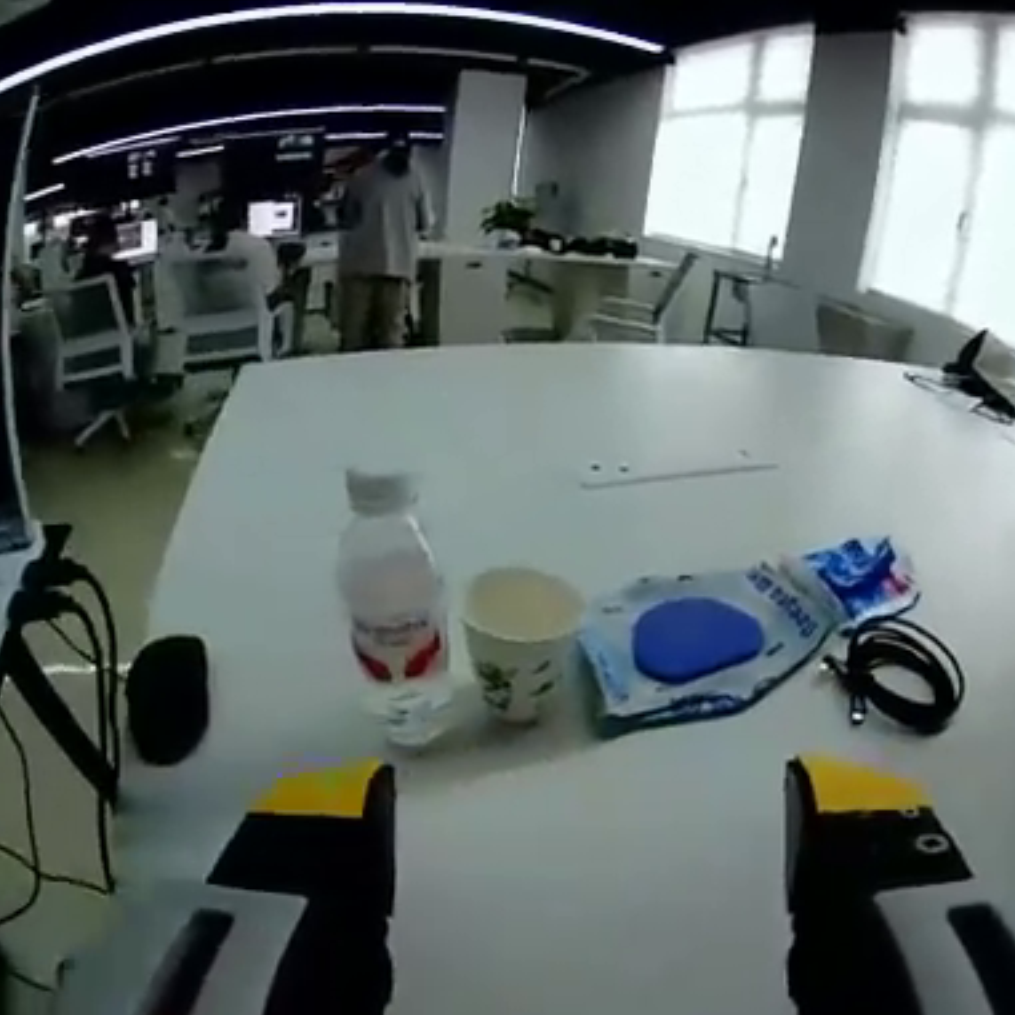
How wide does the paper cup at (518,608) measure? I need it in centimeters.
6.1cm
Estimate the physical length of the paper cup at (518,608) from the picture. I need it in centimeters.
9.2cm
